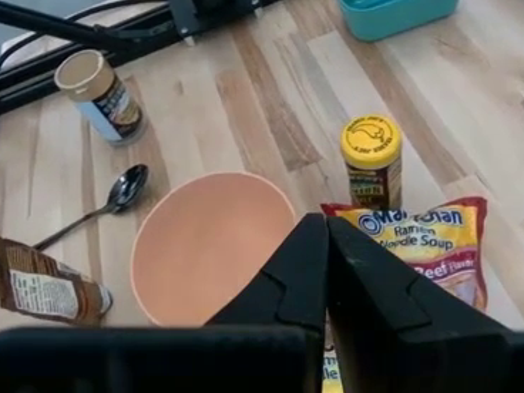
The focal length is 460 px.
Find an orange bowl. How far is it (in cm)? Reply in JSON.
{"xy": [215, 229], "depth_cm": 45.4}
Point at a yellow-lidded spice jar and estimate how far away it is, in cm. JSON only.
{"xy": [370, 137], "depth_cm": 37.5}
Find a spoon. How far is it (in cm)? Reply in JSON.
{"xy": [130, 184], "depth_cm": 51.6}
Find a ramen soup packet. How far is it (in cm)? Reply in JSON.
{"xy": [433, 238], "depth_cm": 36.4}
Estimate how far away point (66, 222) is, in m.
0.533
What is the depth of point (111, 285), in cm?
47.4
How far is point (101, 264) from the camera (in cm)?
49.1
